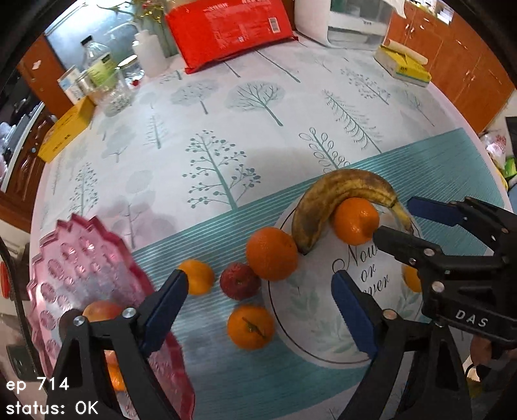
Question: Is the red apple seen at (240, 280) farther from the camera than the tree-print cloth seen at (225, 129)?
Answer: No.

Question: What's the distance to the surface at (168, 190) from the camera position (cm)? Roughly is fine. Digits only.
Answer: 22

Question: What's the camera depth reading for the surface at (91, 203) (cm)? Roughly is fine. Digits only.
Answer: 22

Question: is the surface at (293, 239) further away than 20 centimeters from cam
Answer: No.

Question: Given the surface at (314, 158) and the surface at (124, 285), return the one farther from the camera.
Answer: surface at (314, 158)

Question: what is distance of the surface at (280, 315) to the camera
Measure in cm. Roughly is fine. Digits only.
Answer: 17

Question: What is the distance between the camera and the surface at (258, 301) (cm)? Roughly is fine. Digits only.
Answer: 18

